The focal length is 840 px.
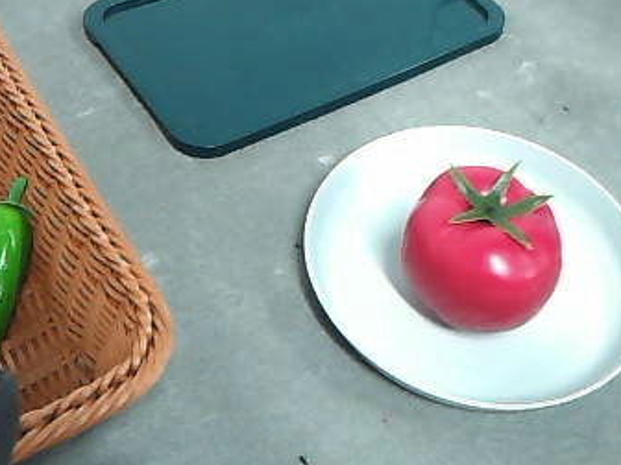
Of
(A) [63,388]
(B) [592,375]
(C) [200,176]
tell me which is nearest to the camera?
(A) [63,388]

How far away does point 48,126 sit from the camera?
1.381ft

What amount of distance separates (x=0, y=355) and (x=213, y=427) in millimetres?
105

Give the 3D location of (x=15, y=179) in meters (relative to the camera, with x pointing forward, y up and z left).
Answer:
(0.440, 0.028, 0.153)

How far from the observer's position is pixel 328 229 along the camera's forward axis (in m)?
0.464

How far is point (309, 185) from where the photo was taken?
494 millimetres

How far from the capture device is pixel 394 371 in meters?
0.409

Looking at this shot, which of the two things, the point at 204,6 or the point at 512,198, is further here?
the point at 204,6

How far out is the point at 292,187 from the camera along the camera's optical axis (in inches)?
19.37

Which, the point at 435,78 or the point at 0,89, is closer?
the point at 0,89

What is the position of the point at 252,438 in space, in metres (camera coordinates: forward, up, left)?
(0.395, -0.095, 0.027)

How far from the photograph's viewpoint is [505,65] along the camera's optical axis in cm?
57.8

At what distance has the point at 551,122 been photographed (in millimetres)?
545

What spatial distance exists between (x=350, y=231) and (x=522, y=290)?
0.105 metres

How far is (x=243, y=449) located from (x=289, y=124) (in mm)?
212

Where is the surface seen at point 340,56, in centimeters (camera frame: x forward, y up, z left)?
(56.5, 12.0, -2.1)

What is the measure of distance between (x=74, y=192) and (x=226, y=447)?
0.449 feet

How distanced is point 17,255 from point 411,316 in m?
0.198

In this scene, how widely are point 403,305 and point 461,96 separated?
0.585 feet

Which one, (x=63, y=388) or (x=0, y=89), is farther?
(x=0, y=89)

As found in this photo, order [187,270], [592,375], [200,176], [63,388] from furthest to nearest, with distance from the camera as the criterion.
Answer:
1. [200,176]
2. [187,270]
3. [592,375]
4. [63,388]

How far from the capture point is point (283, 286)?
448mm

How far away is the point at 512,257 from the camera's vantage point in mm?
410
